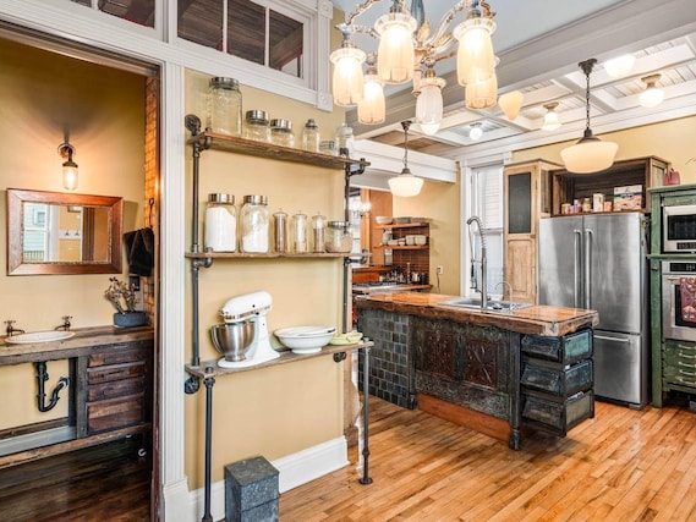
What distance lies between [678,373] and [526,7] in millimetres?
3392

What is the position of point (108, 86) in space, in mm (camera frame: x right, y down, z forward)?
(-1798, -1313, 3223)

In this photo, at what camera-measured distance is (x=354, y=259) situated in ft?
8.89

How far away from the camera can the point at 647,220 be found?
12.9 ft

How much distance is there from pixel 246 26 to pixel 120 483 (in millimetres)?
2811

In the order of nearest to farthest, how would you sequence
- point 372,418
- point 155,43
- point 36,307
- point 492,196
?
1. point 155,43
2. point 36,307
3. point 372,418
4. point 492,196

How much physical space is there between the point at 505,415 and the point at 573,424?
0.44 metres

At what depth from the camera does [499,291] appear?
19.3ft

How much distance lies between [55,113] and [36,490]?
2.45 m

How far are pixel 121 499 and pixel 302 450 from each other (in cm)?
105

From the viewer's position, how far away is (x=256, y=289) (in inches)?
94.3

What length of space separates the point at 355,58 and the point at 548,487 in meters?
2.58

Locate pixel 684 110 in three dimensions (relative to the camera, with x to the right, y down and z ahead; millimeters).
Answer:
(3307, -1479, 4166)

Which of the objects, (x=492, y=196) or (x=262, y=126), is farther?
(x=492, y=196)

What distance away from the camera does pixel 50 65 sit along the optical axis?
9.86 ft

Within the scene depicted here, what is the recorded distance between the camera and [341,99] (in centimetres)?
197

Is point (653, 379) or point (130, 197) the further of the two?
point (653, 379)

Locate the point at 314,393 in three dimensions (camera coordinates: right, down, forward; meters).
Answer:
(-0.21, 0.83, 2.67)

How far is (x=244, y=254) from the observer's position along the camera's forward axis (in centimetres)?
210

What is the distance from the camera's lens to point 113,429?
275cm

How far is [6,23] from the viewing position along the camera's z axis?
174 cm

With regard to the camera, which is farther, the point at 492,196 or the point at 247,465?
the point at 492,196

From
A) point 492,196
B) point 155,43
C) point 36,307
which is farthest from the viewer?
point 492,196
